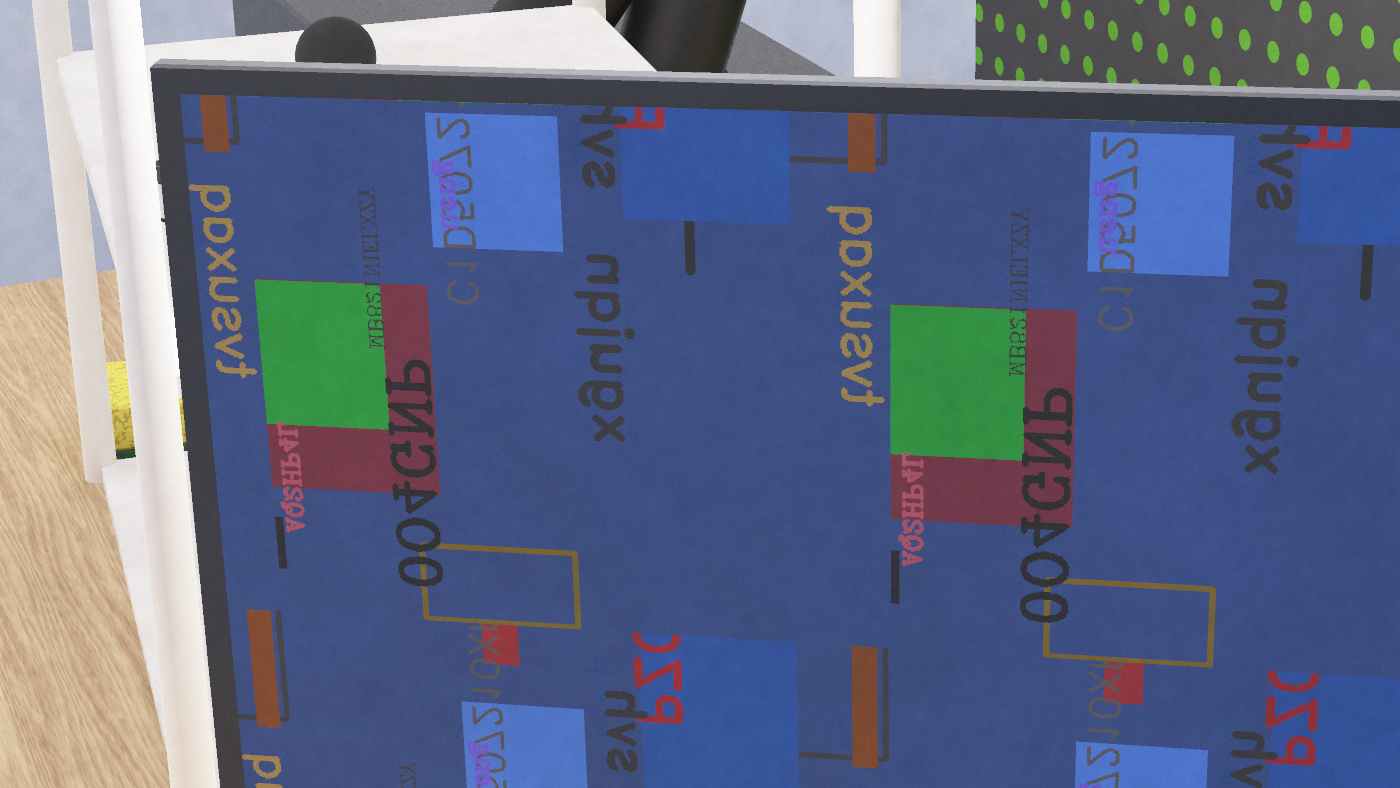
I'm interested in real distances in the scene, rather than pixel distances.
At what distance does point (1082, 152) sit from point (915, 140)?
0.159 ft

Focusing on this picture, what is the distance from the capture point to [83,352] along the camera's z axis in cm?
160.8

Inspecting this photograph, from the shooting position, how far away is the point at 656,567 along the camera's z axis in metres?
0.935

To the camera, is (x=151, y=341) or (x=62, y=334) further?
(x=62, y=334)

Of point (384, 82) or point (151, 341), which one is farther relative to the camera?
point (151, 341)

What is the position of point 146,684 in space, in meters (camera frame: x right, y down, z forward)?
(-0.263, 0.138, 1.410)

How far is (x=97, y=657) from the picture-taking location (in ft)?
4.719

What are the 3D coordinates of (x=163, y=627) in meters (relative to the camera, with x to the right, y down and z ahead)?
(-0.207, 0.090, 1.145)

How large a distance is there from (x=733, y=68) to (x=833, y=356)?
1.805 metres

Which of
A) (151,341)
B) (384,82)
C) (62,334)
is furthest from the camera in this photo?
(62,334)

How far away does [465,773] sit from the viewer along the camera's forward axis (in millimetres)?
976

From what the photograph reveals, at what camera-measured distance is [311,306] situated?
92.3cm

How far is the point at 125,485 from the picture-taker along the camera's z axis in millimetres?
1610

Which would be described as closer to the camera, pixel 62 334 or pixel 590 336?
pixel 590 336

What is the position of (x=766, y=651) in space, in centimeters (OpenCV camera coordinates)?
(2.1, 8.1, 93.9)

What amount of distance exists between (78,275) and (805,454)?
0.777 meters

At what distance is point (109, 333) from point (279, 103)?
98.8 cm

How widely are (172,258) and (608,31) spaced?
0.669m

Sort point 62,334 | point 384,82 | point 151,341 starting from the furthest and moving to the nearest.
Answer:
point 62,334, point 151,341, point 384,82

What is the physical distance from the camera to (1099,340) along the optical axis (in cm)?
88.0

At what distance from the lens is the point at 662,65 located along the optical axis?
1.846m

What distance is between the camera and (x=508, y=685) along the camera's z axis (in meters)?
0.961

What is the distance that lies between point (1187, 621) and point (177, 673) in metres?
0.430
